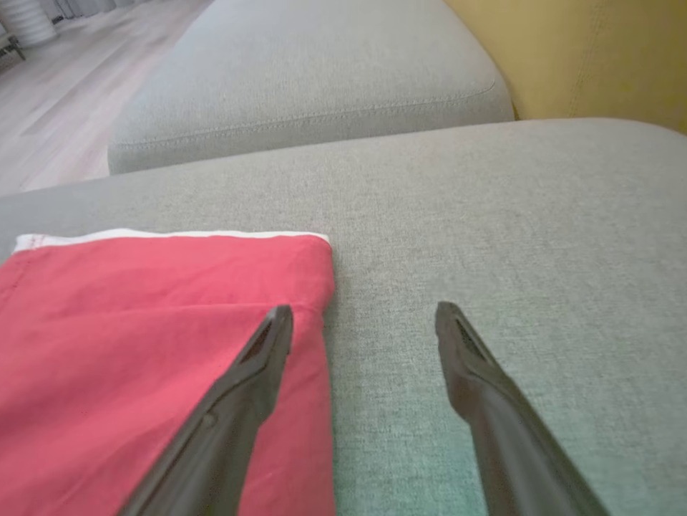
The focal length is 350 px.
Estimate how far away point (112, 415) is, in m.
0.11
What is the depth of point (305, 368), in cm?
13.0
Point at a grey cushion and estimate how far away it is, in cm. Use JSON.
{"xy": [292, 72], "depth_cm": 44.9}
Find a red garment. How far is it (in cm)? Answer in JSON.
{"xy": [54, 389], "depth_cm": 11.6}
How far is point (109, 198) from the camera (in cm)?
27.9
